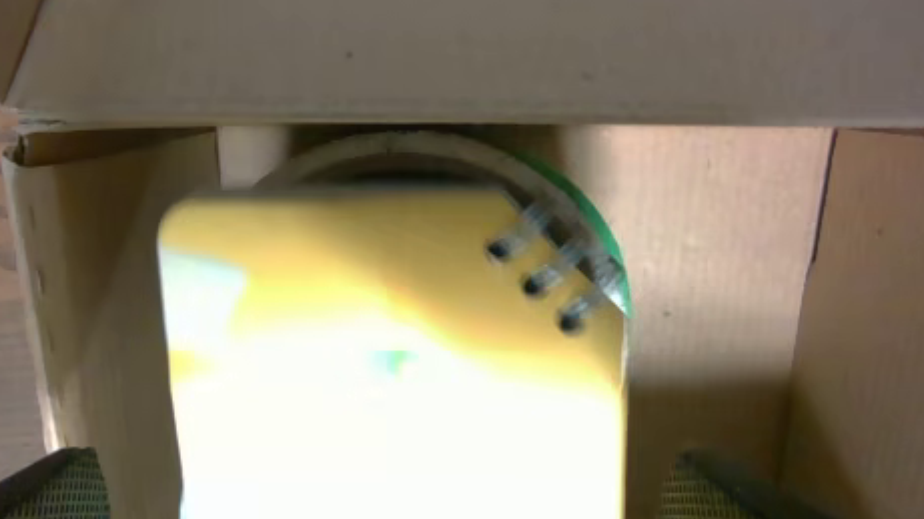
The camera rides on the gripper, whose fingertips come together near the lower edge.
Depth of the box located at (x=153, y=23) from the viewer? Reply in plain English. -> From the viewpoint of this photo, the box located at (x=153, y=23) is 109 mm away.
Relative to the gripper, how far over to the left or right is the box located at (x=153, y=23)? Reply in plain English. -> I need to move sideways to line up with the box located at (x=153, y=23), and the move is 39 mm to the left.
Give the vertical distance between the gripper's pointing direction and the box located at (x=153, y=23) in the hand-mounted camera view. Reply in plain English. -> The up/down offset of the box located at (x=153, y=23) from the tool axis, in the gripper frame, is 62 mm up.
